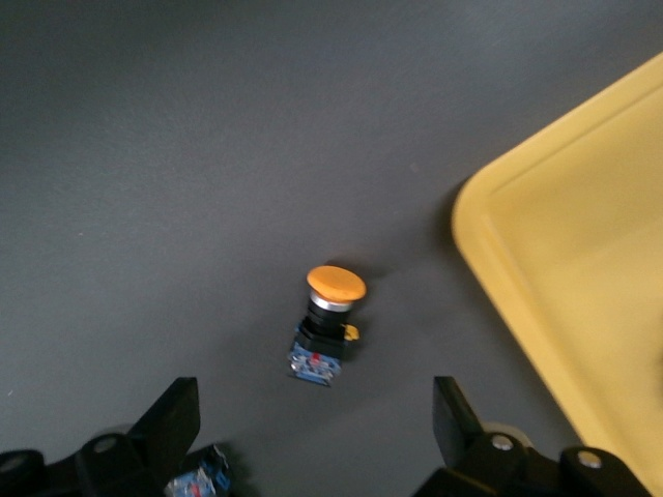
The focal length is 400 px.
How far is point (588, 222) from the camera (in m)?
0.257
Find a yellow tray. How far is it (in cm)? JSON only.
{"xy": [557, 223], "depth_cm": 25.8}
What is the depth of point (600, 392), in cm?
29.1
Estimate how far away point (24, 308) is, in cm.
29.7
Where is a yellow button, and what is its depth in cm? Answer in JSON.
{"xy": [335, 284], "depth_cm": 25.2}
